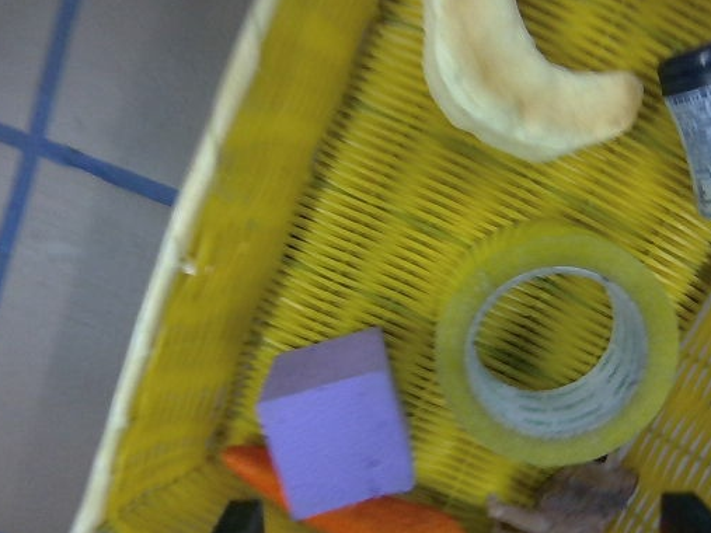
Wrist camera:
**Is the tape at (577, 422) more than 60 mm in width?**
Yep.

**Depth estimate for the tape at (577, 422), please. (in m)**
0.312 m.

